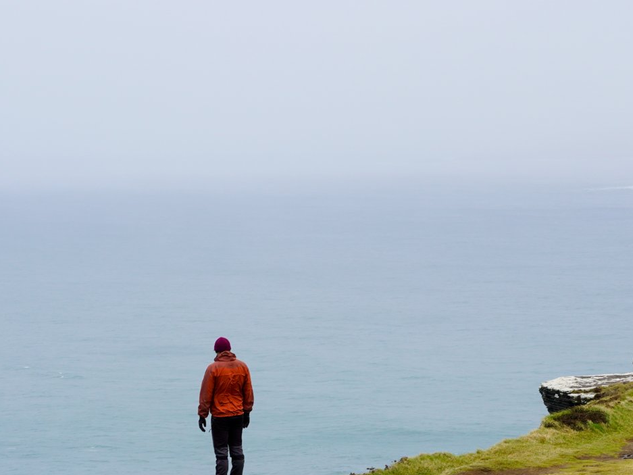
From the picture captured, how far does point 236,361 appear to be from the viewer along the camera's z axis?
24956 millimetres

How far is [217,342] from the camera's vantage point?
2322 centimetres

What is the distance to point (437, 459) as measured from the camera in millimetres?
28685

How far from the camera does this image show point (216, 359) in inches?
957

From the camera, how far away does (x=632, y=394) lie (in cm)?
3634

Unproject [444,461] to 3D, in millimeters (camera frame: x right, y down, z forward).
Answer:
(3902, 6846, 28605)

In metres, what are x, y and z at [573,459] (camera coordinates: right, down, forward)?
(8.21, 7.12, 29.52)

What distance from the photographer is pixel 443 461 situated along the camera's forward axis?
94.0ft

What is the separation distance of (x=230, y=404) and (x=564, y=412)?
605 inches

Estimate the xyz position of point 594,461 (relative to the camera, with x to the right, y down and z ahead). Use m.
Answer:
(8.75, 7.10, 29.05)

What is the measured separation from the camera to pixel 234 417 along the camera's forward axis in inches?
941

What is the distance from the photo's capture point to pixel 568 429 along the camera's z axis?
1278 inches

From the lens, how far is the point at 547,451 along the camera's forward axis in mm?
30043
